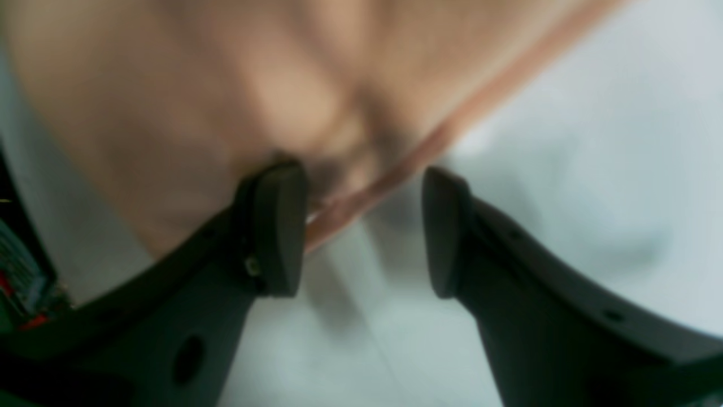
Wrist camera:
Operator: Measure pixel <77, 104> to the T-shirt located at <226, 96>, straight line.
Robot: 0.066 metres.
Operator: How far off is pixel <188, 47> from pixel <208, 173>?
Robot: 0.052 metres.
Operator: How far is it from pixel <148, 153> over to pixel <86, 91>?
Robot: 0.036 metres.
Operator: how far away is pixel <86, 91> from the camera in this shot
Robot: 0.132 metres.
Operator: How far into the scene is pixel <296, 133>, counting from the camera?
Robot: 0.134 metres.
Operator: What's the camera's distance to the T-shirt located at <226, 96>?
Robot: 0.131 metres.
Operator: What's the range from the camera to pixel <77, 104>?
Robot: 0.132 metres.
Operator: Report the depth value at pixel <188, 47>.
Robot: 0.128 metres.
